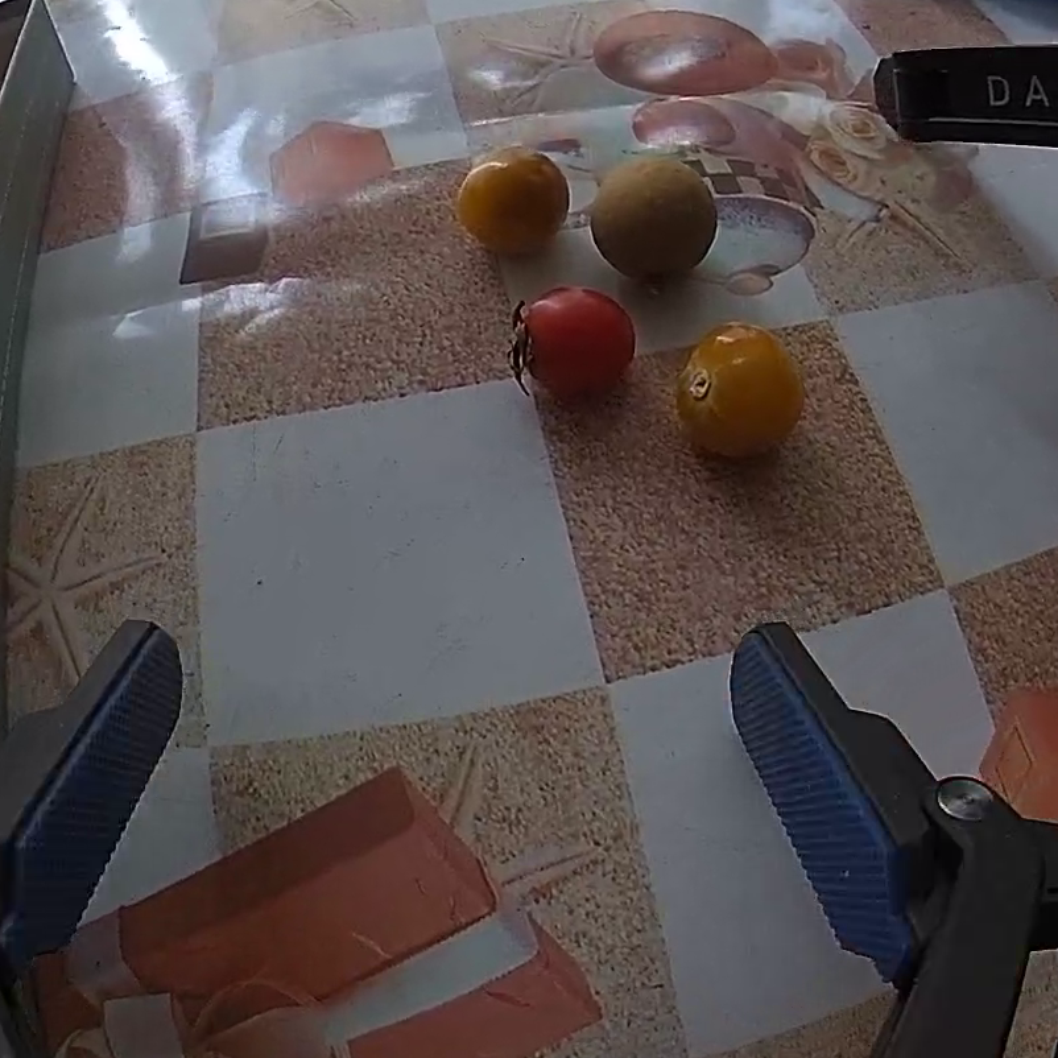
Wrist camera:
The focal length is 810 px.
### If the red tomato at (574, 339) had been mistakenly moved to exactly where the yellow tomato at (743, 393) is, which way would it need to go back in the image, right or left?
(A) left
(B) right
A

### Viewed in portrait after an anticlockwise quarter-turn, does the yellow tomato at (743, 393) lie toward the bottom or top?
(A) top
(B) bottom
A

